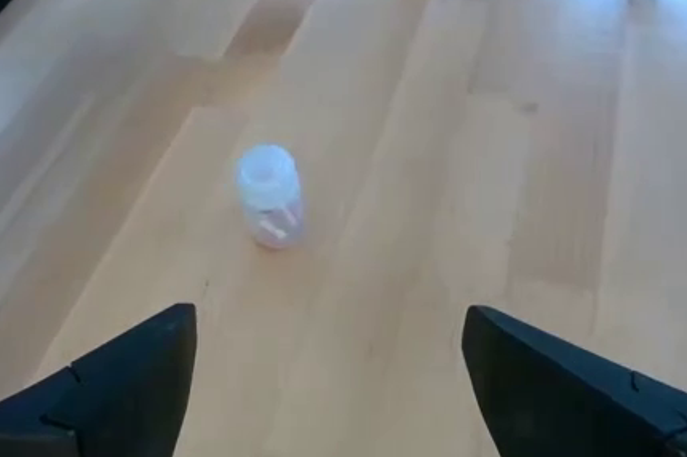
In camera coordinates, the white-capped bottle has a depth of 10.7 inches.
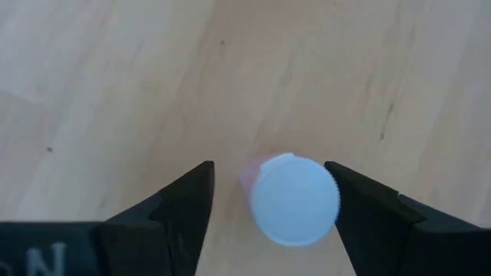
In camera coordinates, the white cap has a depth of 2.8 inches.
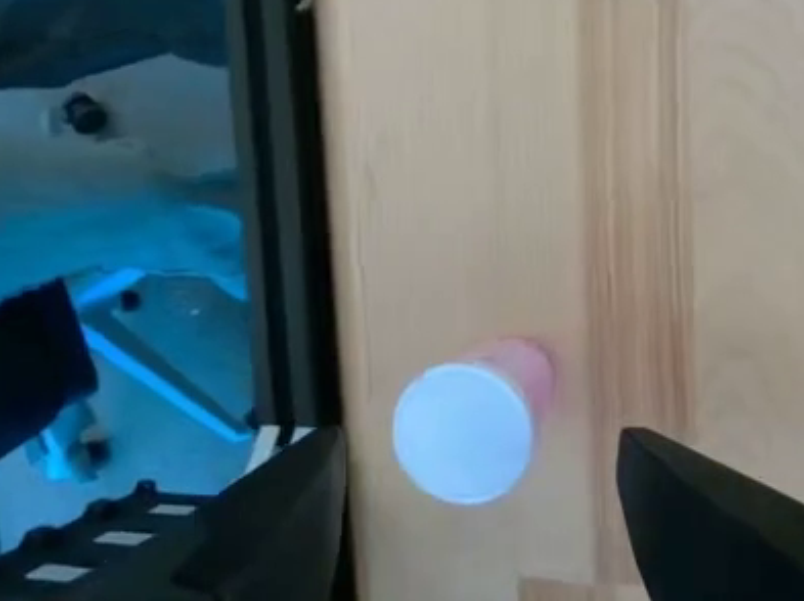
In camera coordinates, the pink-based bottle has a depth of 4.8 inches.
